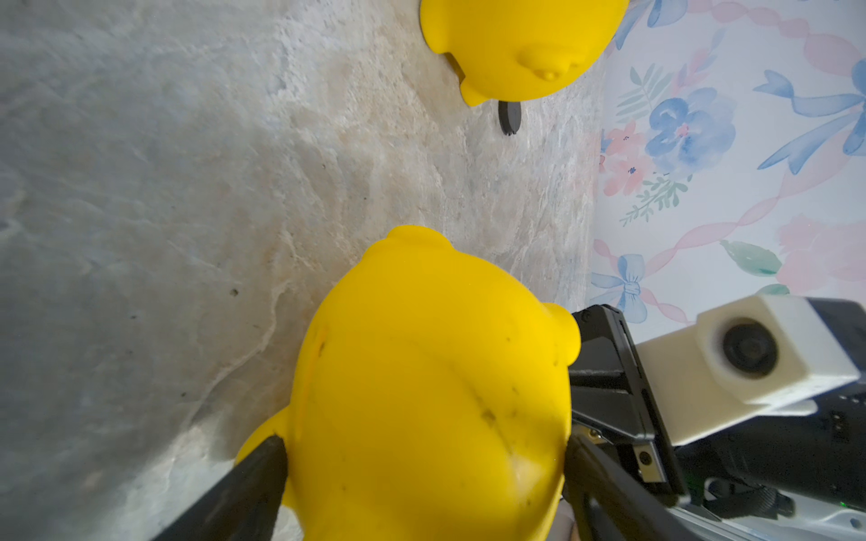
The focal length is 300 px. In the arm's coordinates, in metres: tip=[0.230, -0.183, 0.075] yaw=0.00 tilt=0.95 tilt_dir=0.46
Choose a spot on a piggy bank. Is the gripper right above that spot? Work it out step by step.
Piggy bank: at (521, 48)
Spot straight below the gripper: (426, 447)
Error right in the picture ≈ 0.087 m
Error up in the picture ≈ 0.151 m
Picture right, in the arm's axes = (cos(yaw), sin(yaw)) = (cos(0.00), sin(0.00)) = (1.000, 0.000)
Picture up, in the arm's axes = (-sin(yaw), cos(yaw)) = (0.000, 1.000)
Move = error right × picture right + error up × picture up = 0.087 × (1.000, 0.000) + 0.151 × (0.000, 1.000) = (0.087, 0.151) m
New position = tip + move = (0.230, -0.183) + (0.087, 0.151) = (0.317, -0.032) m
Distance to move = √(0.087² + 0.151²) = 0.174 m
Lined up (within 0.02 m)? 0.174 ≥ 0.02, so no
